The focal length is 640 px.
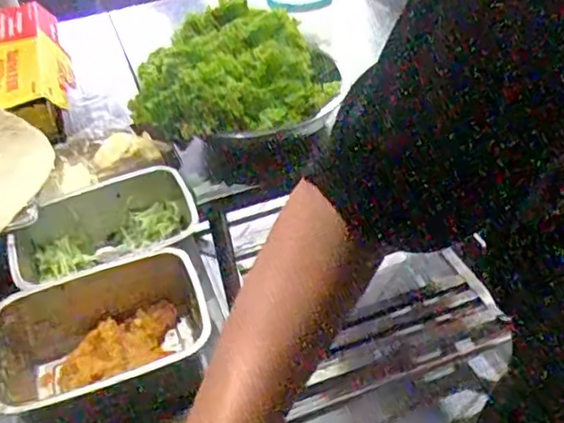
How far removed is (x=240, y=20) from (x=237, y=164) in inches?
8.54

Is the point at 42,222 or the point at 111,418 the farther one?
the point at 42,222

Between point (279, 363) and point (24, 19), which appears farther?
point (24, 19)

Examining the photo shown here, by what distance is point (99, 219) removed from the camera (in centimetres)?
71.5

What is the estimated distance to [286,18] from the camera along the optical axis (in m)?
0.873

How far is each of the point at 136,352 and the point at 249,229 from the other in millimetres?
282

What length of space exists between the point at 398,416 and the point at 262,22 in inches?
38.52

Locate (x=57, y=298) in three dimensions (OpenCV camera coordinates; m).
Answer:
(-0.211, 0.081, 0.592)

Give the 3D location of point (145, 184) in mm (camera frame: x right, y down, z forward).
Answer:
(-154, -31, 713)

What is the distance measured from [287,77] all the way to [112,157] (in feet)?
0.760

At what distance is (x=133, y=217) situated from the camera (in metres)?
0.721

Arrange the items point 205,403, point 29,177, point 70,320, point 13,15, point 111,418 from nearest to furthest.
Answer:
point 205,403
point 111,418
point 70,320
point 29,177
point 13,15

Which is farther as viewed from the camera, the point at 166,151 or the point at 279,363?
the point at 166,151

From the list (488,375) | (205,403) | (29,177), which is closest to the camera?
(205,403)

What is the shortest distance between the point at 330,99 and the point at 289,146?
3.05 inches

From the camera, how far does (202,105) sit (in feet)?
2.477

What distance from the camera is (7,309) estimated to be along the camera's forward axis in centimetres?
56.8

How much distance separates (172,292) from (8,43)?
20.89 inches

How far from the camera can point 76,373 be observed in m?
0.579

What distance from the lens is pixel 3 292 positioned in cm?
63.9

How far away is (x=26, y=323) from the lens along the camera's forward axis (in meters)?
0.581

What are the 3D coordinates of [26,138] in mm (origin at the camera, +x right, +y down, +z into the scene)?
(-320, -92, 791)

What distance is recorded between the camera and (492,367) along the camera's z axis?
1.530 metres
